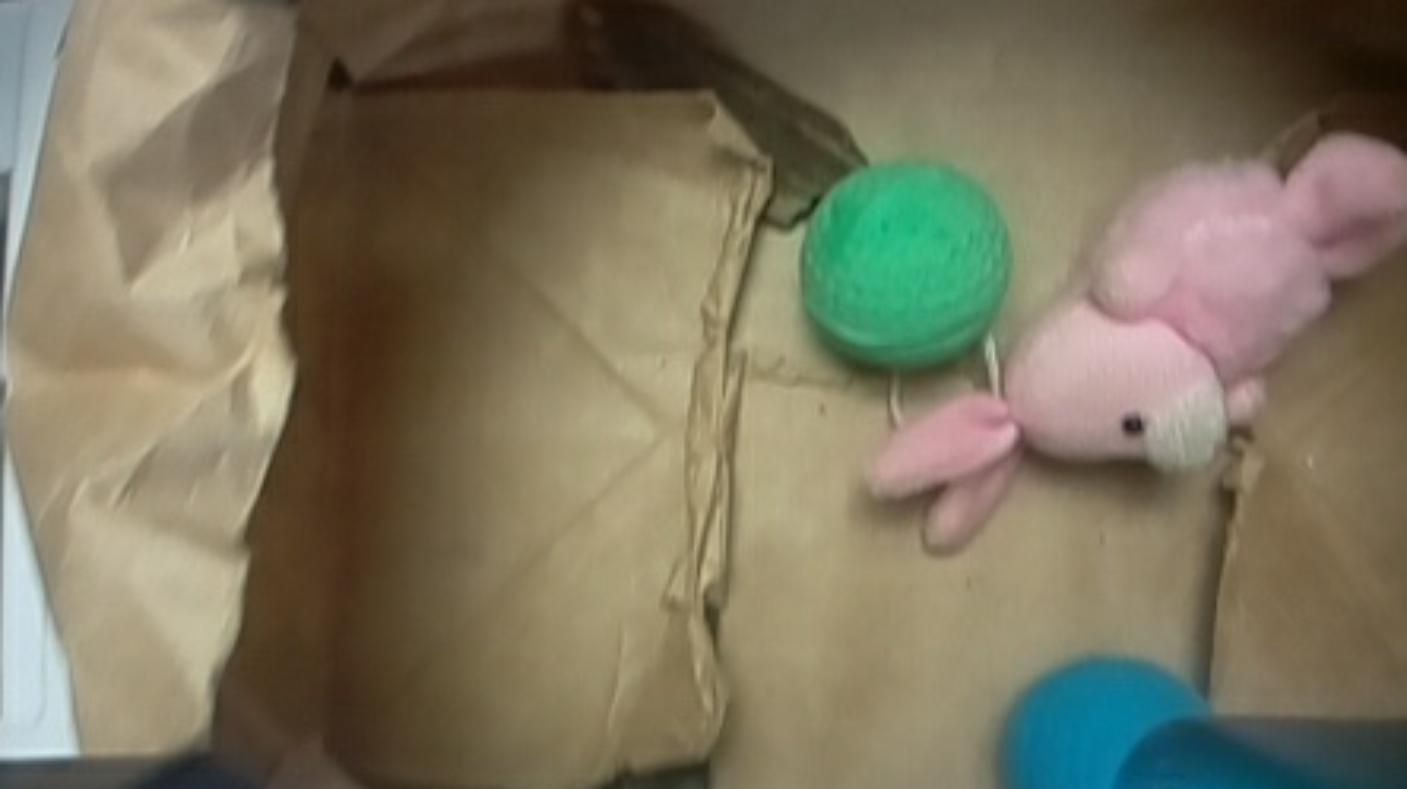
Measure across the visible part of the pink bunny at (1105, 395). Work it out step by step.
Physical span ≈ 10.5 cm
Edges: (951, 550), (1364, 138)
Span in the image = sqrt((1364 - 951)^2 + (550 - 138)^2) = 583 px
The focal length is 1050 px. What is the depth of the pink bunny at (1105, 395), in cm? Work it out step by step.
Depth = focal length * physical span / span in the image = 1050 * 10.5 / 583 = 18.9 cm
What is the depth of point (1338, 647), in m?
0.207
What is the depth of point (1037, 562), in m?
0.219
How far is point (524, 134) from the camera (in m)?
0.225
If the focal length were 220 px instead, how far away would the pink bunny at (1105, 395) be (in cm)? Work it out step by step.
Depth = focal length * physical span / span in the image = 220 * 10.5 / 583 = 4.0 cm
